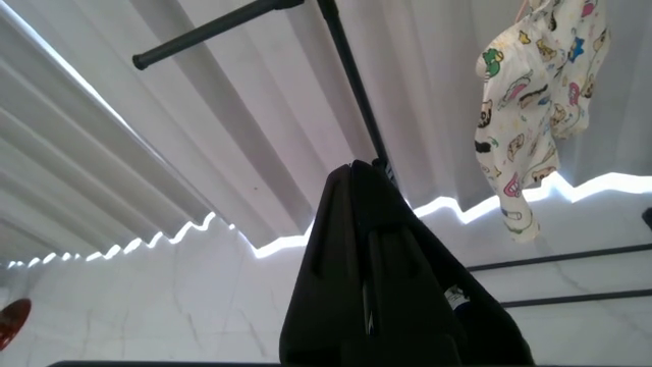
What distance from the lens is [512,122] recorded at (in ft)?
1.683

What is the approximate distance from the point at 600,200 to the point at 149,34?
161.7 cm

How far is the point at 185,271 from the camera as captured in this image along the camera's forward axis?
176.4cm

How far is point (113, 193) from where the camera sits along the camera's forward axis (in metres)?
1.739

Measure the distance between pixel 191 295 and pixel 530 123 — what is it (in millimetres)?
1624

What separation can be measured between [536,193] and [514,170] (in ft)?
2.872

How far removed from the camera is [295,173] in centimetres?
144.4

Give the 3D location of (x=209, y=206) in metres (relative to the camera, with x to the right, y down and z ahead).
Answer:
(-0.584, 0.121, 1.758)

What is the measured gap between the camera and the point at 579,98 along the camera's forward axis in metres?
0.673

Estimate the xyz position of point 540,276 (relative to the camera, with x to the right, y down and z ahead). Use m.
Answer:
(0.744, 0.315, 1.109)

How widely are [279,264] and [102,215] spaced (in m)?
1.119

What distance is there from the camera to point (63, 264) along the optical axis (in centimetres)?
224.0

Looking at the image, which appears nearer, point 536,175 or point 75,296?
point 536,175

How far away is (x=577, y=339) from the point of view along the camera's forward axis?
38.27 inches

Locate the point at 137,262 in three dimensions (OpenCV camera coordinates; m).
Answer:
(-1.076, 0.465, 1.952)

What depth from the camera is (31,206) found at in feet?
6.244

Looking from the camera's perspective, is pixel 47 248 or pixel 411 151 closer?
pixel 411 151

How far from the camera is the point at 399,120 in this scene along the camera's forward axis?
125.2cm

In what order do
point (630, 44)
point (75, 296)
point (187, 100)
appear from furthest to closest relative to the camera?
point (75, 296)
point (187, 100)
point (630, 44)

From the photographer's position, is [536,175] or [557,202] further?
[557,202]

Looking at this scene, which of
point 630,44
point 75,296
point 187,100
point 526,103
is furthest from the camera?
point 75,296

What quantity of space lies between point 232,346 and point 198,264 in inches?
20.22

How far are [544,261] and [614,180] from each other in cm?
40.3
